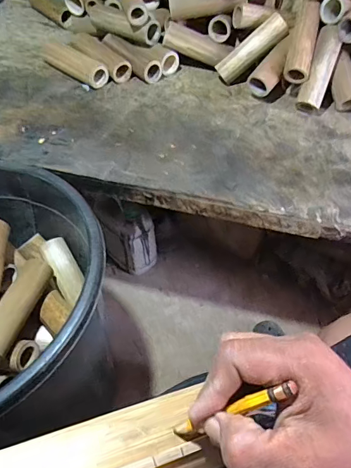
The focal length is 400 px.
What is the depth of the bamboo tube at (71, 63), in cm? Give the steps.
Opposite edges: (42, 47), (107, 82)
Real size ≈ 17.3 cm
Size in the image = √((107 - 42)² + (82 - 47)²) = 74 px
Distance from the camera = focal length · real size / size in the image = 400 · 17.3 / 74 = 93.5 cm
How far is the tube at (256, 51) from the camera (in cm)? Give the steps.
Opposite edges: (220, 78), (289, 14)
Real size ≈ 21.6 cm
Size in the image = √((289 - 220)² + (78 - 14)²) = 94 px
Distance from the camera = focal length · real size / size in the image = 400 · 21.6 / 94 = 91.9 cm
